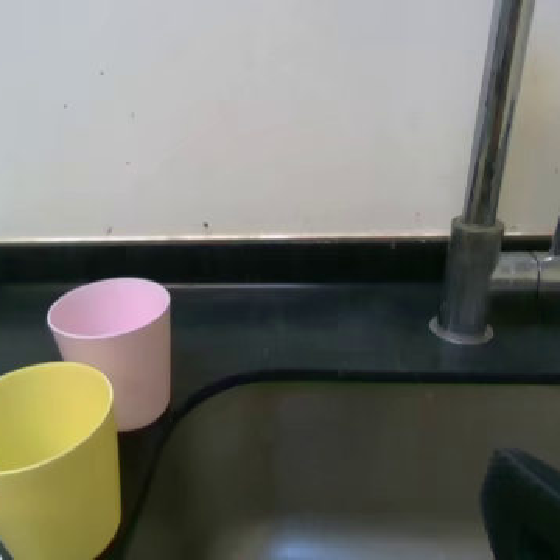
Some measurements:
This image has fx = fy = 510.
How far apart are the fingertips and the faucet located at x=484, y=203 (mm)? 333 millimeters
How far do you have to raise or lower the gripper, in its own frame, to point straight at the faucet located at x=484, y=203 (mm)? down: 44 millimeters
